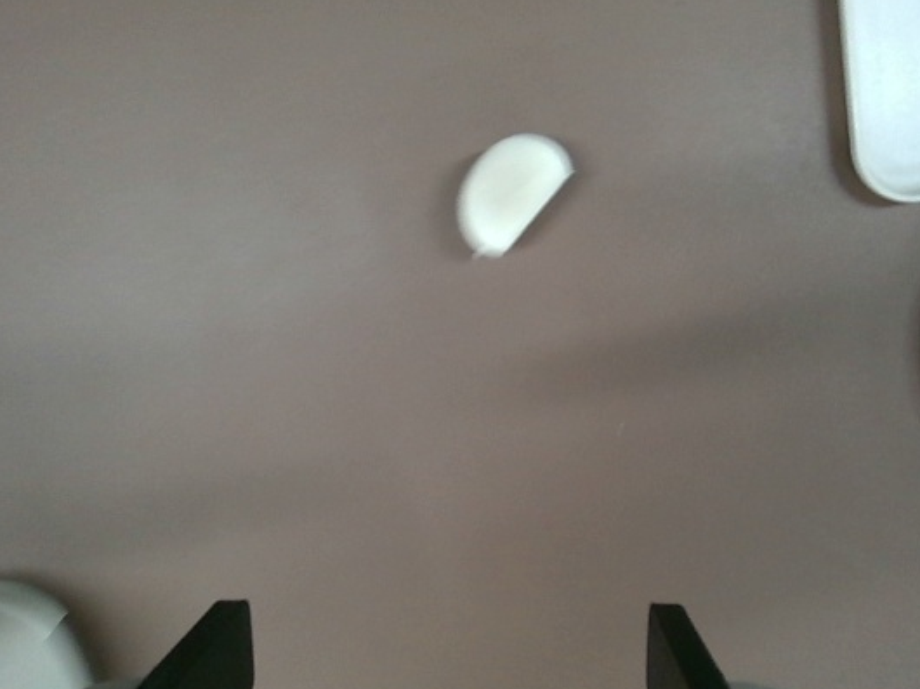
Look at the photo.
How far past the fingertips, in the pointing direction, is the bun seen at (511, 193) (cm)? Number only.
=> 19.5
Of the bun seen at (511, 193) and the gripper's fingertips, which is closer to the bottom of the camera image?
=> the gripper's fingertips
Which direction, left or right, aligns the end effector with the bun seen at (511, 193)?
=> right
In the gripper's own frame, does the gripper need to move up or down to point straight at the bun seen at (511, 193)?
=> up
